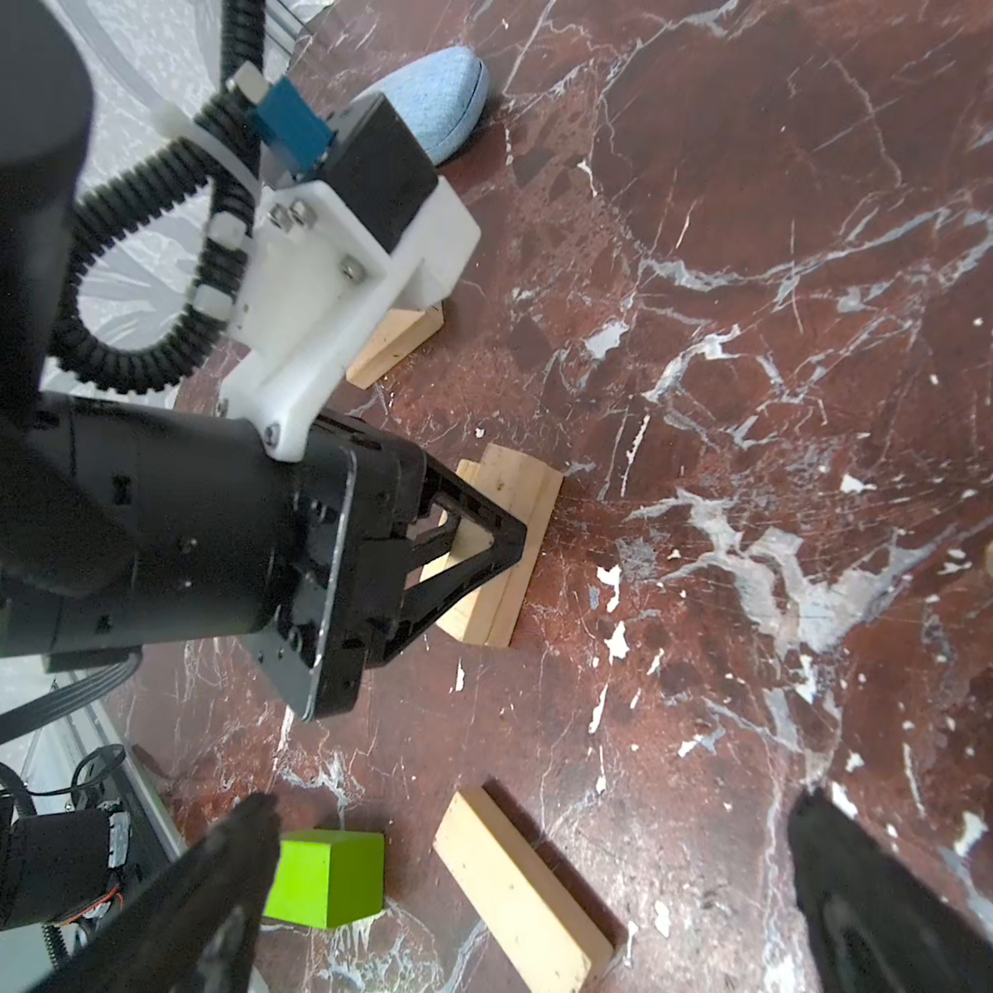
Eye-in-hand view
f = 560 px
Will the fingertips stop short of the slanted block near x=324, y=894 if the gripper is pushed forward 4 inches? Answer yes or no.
no
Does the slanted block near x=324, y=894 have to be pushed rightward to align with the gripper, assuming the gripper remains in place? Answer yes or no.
yes
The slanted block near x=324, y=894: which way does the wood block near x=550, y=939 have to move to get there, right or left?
left
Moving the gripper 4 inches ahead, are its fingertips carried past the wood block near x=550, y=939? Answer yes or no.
yes
